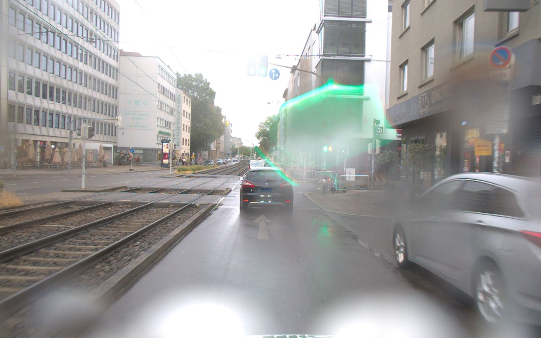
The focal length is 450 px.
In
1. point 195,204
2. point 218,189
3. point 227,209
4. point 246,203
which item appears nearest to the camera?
point 246,203

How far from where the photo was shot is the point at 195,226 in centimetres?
1149

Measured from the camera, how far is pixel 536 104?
1016 cm

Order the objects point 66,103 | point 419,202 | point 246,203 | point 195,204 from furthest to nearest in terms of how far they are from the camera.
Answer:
point 66,103, point 195,204, point 246,203, point 419,202

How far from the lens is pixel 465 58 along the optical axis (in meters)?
14.7

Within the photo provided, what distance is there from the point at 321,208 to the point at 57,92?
53.5 m

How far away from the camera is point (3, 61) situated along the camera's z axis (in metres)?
48.1

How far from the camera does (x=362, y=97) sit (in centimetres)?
4117

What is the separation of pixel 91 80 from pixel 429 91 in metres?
66.1

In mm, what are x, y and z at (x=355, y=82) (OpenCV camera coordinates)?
(8169, -8028, 46024)

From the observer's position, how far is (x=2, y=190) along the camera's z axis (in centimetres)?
1504

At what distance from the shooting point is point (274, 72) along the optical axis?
23.6 metres

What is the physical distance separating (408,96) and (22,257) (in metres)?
17.8

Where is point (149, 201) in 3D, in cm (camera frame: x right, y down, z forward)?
(-499, 133, 1807)

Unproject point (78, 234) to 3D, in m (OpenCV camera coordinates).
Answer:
(-4.54, 1.51, 10.52)

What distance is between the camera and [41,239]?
974 cm

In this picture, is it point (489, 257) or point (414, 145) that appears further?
point (414, 145)

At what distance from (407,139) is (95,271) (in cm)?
1942

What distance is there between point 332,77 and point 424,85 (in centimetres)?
2754

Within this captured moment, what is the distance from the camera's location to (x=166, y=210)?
652 inches

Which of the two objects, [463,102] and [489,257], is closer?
[489,257]

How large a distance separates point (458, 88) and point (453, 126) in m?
2.58
